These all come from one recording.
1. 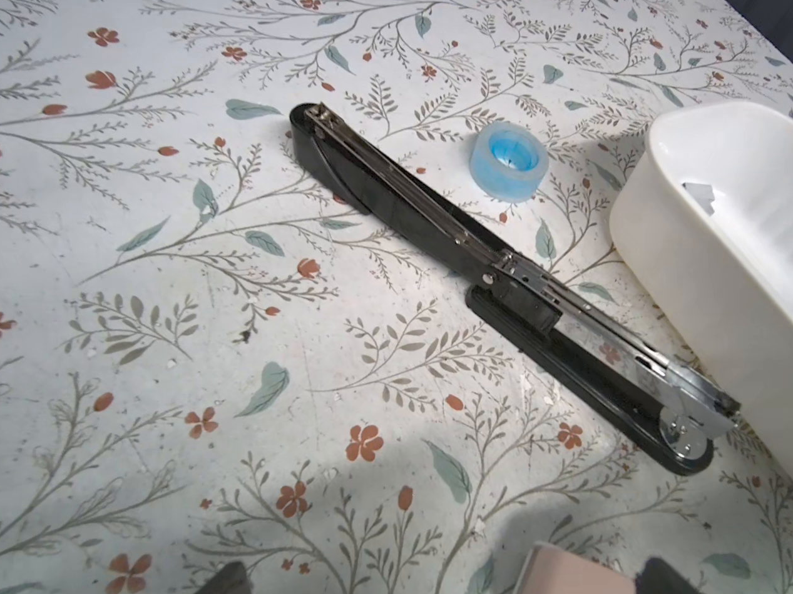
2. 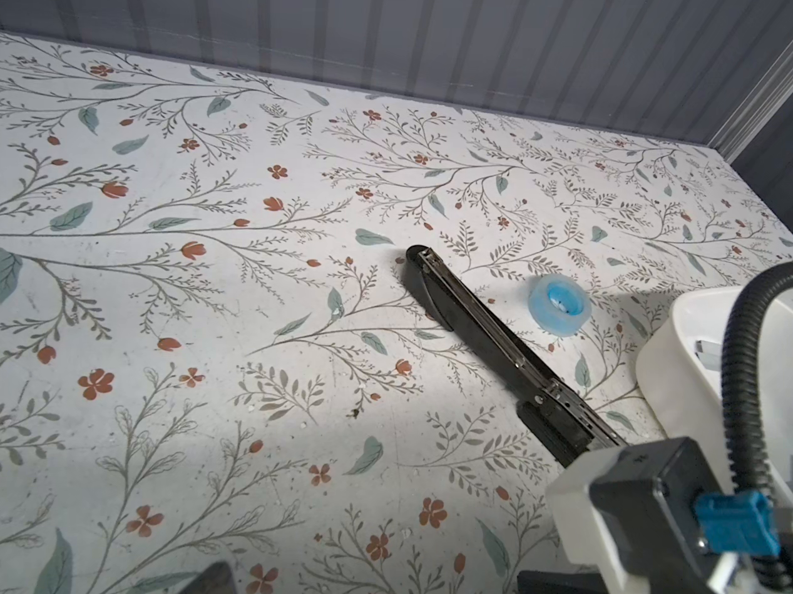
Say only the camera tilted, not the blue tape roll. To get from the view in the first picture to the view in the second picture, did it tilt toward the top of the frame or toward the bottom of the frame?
Toward the top of the frame
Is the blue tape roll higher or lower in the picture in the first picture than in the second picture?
Higher
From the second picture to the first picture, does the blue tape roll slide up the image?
Yes
